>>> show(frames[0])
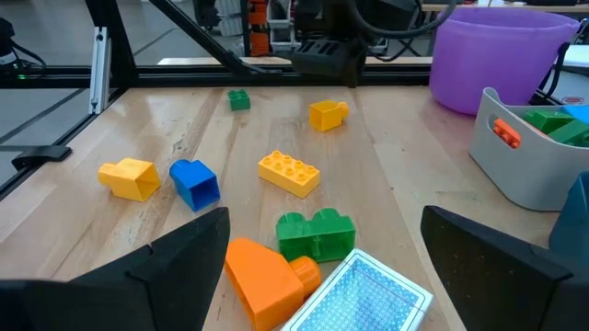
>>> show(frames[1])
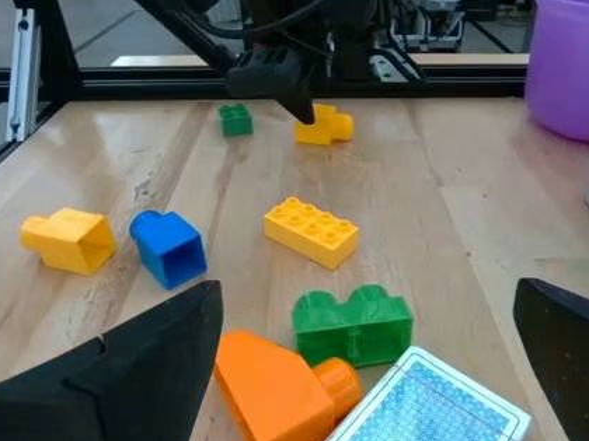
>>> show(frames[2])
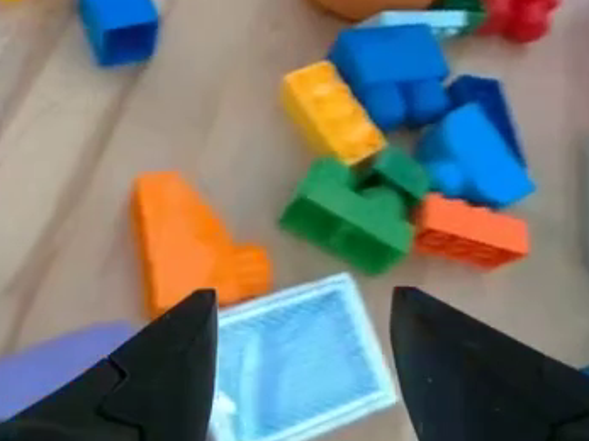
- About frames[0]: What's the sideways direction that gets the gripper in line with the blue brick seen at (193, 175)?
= left
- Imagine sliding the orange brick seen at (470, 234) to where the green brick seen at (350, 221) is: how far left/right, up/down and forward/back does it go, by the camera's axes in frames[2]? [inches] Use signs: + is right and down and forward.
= -2.7, -0.3, -0.7
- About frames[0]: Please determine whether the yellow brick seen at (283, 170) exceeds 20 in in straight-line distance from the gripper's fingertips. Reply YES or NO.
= NO
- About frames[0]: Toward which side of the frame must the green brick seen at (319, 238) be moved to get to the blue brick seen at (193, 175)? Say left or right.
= left
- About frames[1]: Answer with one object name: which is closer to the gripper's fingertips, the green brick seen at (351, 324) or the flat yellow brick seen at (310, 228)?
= green brick
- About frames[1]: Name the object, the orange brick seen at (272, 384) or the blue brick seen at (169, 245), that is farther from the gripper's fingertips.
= blue brick
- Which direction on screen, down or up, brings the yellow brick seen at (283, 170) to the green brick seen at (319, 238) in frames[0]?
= down
